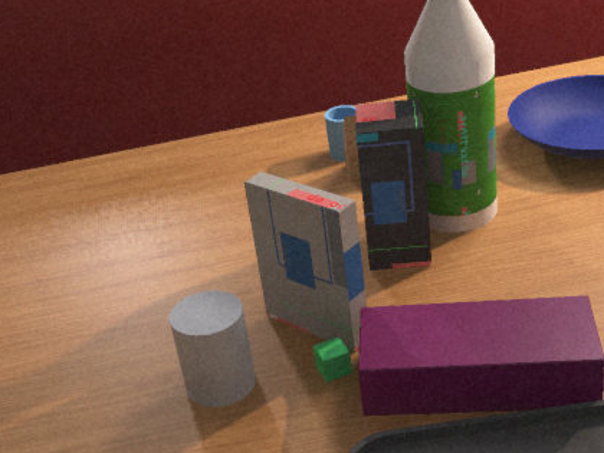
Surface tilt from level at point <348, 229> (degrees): 90°
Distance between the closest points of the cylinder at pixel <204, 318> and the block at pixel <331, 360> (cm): 4 cm
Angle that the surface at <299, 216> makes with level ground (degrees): 90°
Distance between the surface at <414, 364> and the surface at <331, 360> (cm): 7 cm
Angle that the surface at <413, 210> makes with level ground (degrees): 90°
